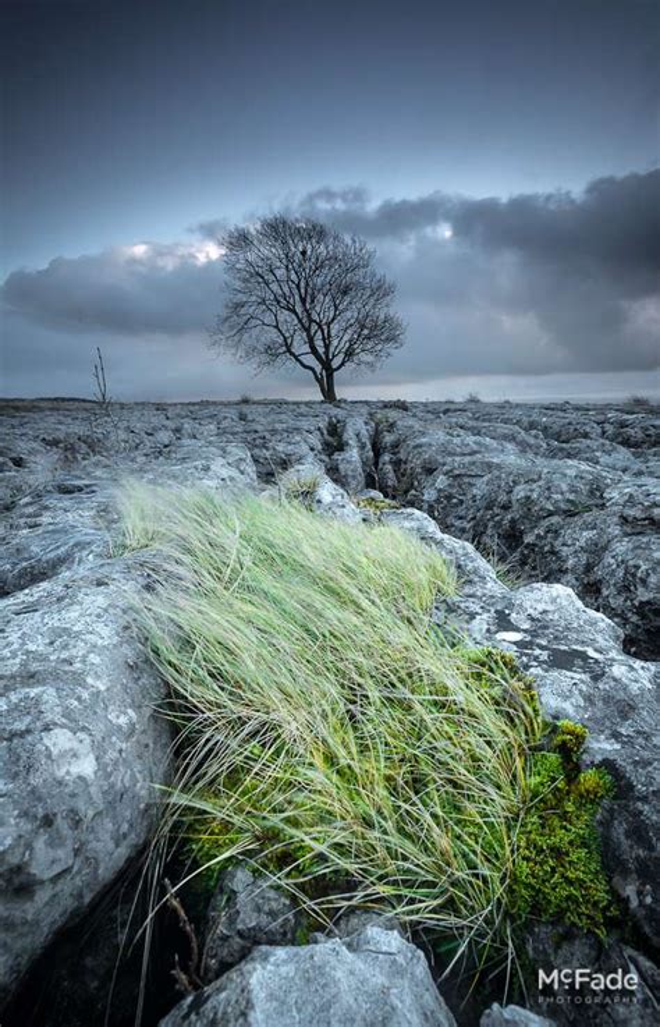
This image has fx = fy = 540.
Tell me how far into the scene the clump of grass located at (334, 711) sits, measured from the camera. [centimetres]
It's about 93.0 cm away.
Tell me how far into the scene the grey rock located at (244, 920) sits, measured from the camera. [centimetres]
It's about 66.0 cm away.
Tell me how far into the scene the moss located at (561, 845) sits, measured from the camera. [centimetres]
It's about 68.9 cm away.
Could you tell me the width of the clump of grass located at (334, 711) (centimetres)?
About 59.2 cm across.
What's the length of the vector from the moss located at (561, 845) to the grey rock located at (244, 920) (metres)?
Somewhere around 0.405 m.
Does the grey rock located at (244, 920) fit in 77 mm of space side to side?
No.
